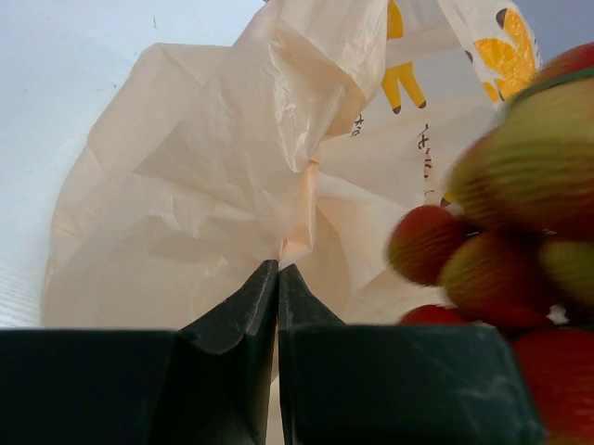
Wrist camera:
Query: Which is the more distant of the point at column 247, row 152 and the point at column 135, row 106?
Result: The point at column 135, row 106.
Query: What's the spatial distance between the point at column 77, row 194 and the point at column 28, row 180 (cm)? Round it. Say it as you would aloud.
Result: Four centimetres.
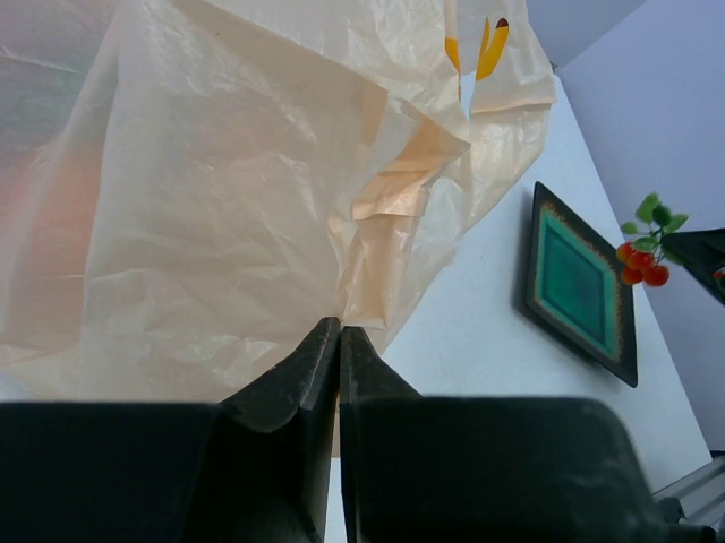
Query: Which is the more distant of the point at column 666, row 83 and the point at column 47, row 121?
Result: The point at column 666, row 83.
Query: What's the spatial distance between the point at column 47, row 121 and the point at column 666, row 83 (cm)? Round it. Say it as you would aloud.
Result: Eighty-five centimetres.
